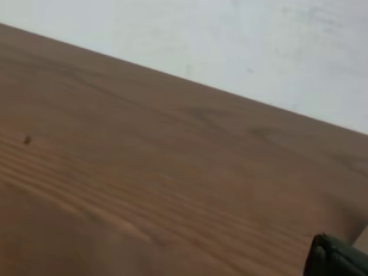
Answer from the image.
### Need the closer of point x=92, y=23 and point x=216, y=231 to the camera.
point x=216, y=231

### Need the closer of point x=354, y=110 and point x=197, y=275 to the camera.
point x=197, y=275

### Need the closer of point x=130, y=56 and point x=321, y=254 to the camera.
point x=321, y=254

### What's the depth to point x=77, y=62? Report lengths in mm.
575

### If you stretched a string from point x=321, y=254 straight to point x=92, y=23, how long would it be? Report lengths in mm.
574

### How distant is point x=354, y=110 from point x=77, y=62? Report lengths in mm.
418

